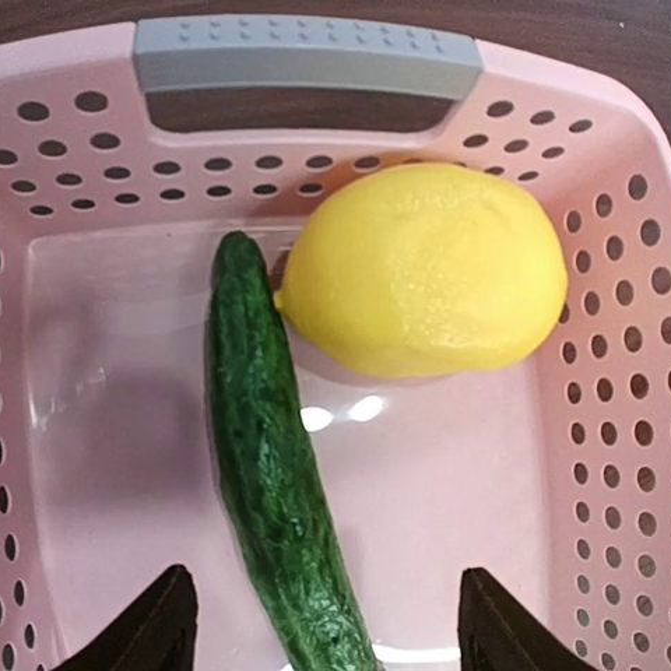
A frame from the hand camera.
Q: If the lemon shifted slightly right in the frame, would the horizontal distance between the lemon and the cucumber shrink?
A: no
Q: If the image were spun half a turn in its own plane, would the lemon lie to the right or left of the cucumber?
A: left
Q: If a gradient fades the image to black at its top edge, which of the lemon or the cucumber would be dimmed more?
A: the lemon
